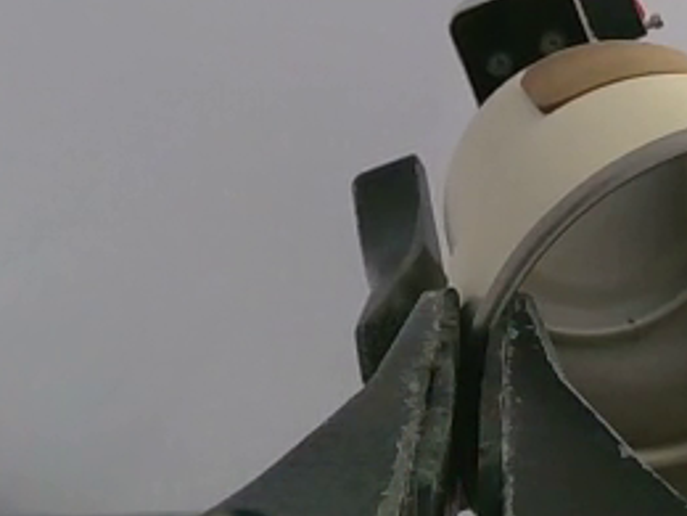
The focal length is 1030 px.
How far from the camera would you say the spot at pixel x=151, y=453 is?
80.8 centimeters

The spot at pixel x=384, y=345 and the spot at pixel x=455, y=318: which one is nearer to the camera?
the spot at pixel x=455, y=318

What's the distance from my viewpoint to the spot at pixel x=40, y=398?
79.6 centimeters

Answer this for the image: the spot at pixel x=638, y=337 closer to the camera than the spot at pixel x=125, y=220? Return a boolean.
true

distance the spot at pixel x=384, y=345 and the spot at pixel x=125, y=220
57.5 centimeters

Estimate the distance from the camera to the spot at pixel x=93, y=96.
73.6 centimeters

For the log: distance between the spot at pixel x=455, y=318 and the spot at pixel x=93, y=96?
63.8 centimeters

